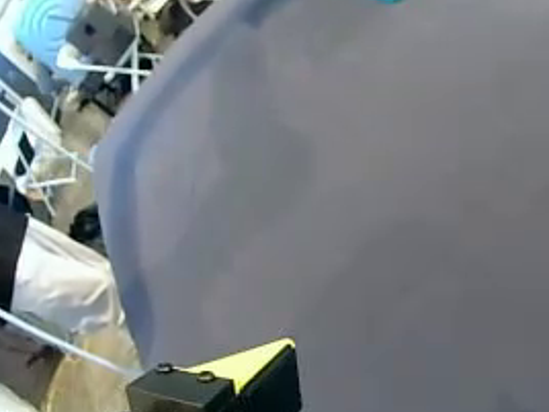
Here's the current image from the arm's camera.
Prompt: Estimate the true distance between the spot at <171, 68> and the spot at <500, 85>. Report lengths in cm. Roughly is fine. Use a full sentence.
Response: The straight-line distance between the spot at <171, 68> and the spot at <500, 85> is 79 centimetres.

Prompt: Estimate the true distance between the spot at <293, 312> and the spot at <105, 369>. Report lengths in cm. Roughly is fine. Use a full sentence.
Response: The straight-line distance between the spot at <293, 312> and the spot at <105, 369> is 216 centimetres.

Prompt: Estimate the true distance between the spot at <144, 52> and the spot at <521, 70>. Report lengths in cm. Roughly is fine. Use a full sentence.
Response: The straight-line distance between the spot at <144, 52> and the spot at <521, 70> is 318 centimetres.

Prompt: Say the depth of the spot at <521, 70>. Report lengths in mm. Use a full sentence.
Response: From the viewpoint of this photo, the spot at <521, 70> is 386 millimetres away.

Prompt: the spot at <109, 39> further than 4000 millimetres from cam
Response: No.

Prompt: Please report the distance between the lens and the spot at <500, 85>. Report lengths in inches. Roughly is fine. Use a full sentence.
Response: From the lens, the spot at <500, 85> is about 16 inches away.

